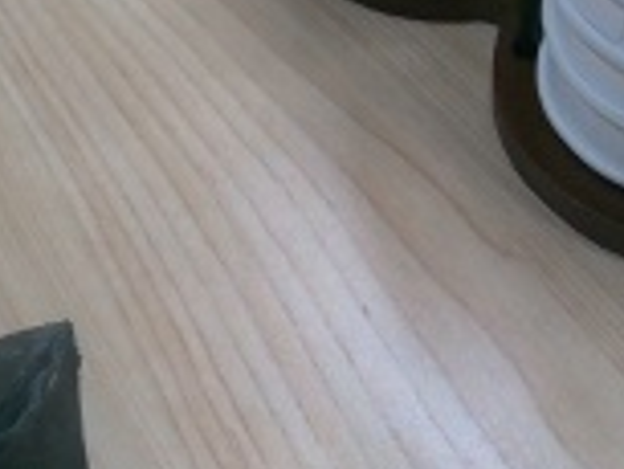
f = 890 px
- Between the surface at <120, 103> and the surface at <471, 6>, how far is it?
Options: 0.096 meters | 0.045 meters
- 0.096 meters
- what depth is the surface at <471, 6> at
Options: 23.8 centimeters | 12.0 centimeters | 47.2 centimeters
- 23.8 centimeters
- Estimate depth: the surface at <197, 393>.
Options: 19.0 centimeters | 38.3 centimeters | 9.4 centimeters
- 19.0 centimeters
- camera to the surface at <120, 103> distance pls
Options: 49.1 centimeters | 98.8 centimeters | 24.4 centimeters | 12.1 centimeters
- 24.4 centimeters
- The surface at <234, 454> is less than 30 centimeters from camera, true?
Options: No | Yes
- Yes
